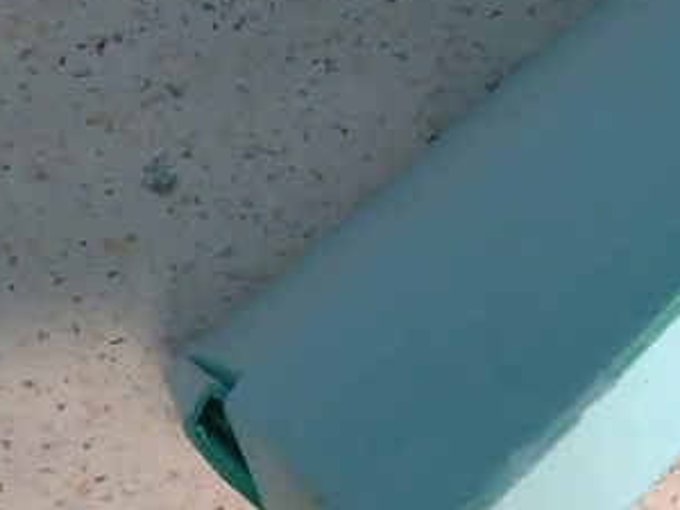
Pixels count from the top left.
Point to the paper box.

[613, 225]

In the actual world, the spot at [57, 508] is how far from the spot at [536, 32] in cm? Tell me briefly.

About 15.7 cm, straight-line.

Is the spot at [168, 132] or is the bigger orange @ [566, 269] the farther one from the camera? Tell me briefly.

I don't see any bigger orange in this image.

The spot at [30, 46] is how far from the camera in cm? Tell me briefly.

Its depth is about 19.9 cm.

